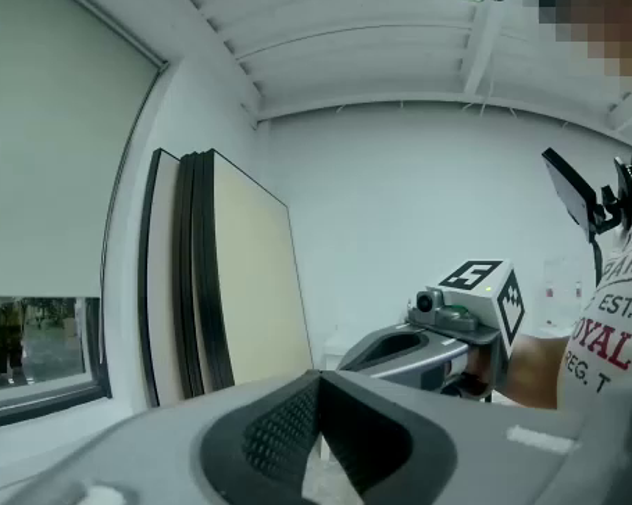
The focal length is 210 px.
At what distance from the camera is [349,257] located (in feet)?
5.201

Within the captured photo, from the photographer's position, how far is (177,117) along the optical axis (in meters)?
1.065

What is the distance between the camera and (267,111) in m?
1.873

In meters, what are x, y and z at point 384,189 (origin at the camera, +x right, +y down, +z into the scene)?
(0.541, -0.510, 1.611)

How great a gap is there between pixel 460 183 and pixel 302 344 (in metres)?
1.758

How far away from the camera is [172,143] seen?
1045mm

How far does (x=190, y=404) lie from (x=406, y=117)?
2.250 metres

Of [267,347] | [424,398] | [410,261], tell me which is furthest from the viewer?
[410,261]

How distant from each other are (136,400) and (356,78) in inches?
105.22

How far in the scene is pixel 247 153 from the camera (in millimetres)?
1785

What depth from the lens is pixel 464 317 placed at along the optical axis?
152mm

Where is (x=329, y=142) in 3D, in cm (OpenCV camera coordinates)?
(12.6, -101.0, 181.0)

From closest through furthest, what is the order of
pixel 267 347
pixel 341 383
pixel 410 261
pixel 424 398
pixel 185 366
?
pixel 424 398 → pixel 341 383 → pixel 185 366 → pixel 267 347 → pixel 410 261

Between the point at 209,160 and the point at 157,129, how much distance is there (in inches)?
17.27

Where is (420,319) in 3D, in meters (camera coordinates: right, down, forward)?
(0.105, 0.067, 0.191)

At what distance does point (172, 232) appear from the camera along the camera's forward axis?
926 millimetres

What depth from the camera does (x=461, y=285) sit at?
172mm

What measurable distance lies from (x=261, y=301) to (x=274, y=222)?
60.3 centimetres

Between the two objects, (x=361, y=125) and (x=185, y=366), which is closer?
(x=185, y=366)

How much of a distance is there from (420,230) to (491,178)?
809 millimetres

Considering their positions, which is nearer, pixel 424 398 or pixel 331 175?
pixel 424 398

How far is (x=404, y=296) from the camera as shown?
1437mm
